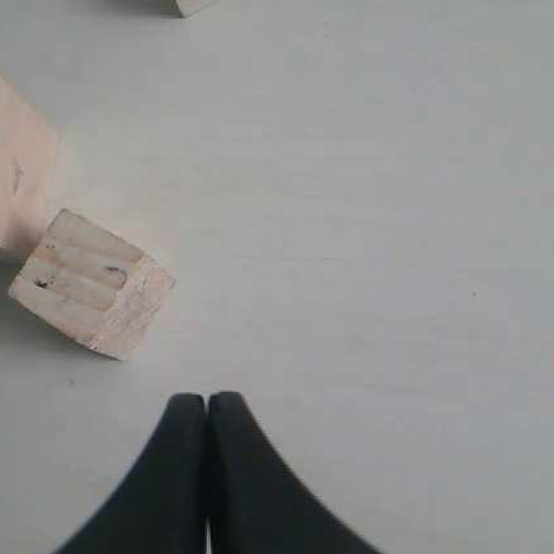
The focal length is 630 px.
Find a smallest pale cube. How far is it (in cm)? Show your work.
Location: (88, 282)
Opposite edges: (35, 250), (149, 320)
Size in the image = sqrt((149 - 35)^2 + (320 - 250)^2) = 134 px
Actual size: about 6.5 cm
Distance from the camera = focal length * actual size / size in the image = 630 * 6.5 / 134 = 30.6 cm
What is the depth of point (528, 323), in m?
0.278
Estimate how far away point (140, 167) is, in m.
0.354
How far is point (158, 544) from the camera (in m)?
0.070
